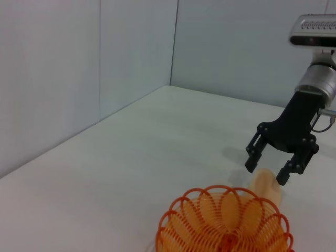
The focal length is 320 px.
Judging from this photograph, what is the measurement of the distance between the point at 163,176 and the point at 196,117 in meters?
0.30

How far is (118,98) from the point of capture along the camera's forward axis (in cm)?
78.6

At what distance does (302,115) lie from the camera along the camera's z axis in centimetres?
49.0

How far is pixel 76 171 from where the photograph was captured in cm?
53.6

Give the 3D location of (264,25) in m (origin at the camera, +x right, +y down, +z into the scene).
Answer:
(0.287, -0.292, 0.927)

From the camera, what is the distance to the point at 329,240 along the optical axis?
1.458ft

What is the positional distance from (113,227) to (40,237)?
0.09 m

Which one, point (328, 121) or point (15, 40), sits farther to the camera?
point (328, 121)

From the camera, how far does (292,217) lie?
0.48 m

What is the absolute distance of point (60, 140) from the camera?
62.1 cm

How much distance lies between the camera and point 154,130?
28.47 inches

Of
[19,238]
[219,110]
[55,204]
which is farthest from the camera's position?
[219,110]

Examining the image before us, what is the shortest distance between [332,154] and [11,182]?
0.63m

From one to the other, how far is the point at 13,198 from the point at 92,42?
0.33 m

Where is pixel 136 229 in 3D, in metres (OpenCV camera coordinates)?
(-0.037, 0.136, 0.426)

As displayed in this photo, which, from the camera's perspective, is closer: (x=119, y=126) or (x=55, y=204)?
(x=55, y=204)

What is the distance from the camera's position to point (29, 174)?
518mm
